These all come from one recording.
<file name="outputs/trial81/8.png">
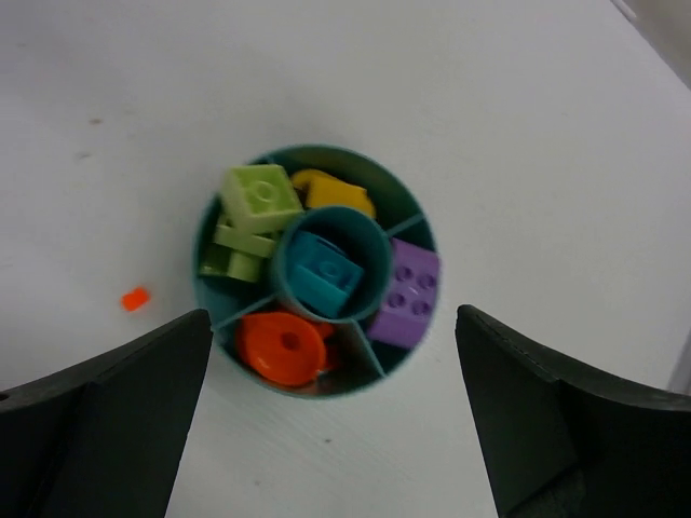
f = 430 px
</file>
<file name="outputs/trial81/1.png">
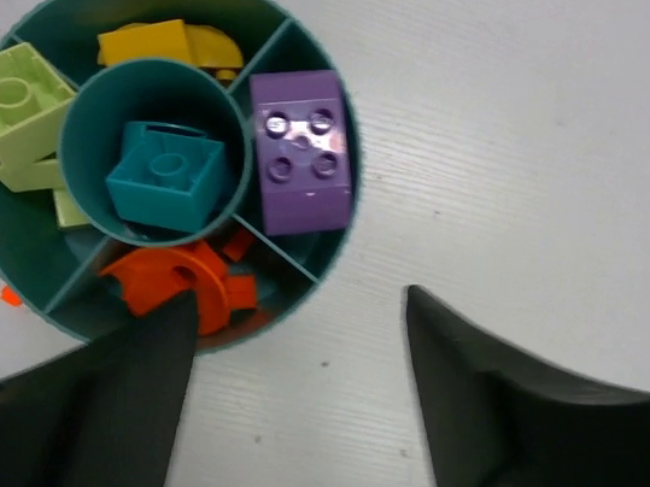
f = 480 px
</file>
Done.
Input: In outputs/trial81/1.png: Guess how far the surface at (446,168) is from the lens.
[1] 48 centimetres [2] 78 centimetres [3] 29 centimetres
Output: 3
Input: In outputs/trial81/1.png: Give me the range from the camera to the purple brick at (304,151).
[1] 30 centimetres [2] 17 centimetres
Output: 2
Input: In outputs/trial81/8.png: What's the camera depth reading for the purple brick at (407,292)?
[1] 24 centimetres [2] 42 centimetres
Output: 1
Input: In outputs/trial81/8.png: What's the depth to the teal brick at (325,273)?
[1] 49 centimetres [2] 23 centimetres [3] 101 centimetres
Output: 2
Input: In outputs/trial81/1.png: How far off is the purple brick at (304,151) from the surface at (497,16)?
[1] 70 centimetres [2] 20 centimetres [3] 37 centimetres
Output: 2
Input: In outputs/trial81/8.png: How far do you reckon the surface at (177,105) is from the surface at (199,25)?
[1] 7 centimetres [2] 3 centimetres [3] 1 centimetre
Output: 1
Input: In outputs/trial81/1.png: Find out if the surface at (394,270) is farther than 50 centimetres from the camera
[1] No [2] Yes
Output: 1
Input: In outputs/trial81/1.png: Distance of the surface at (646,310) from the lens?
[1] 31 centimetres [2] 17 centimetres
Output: 1
